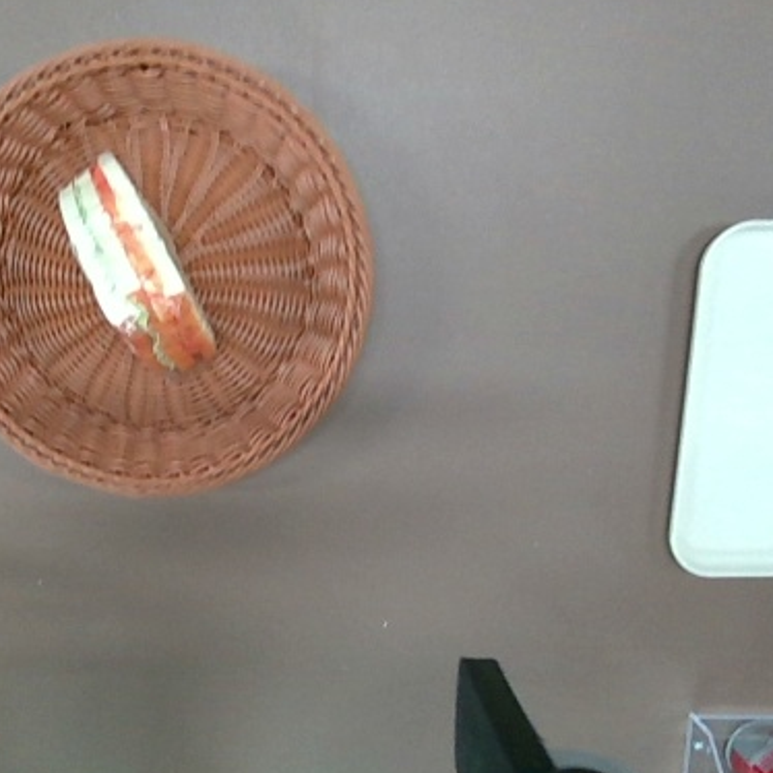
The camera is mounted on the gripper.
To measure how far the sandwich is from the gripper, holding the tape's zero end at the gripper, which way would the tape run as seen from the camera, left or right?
left
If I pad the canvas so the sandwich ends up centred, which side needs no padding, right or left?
right
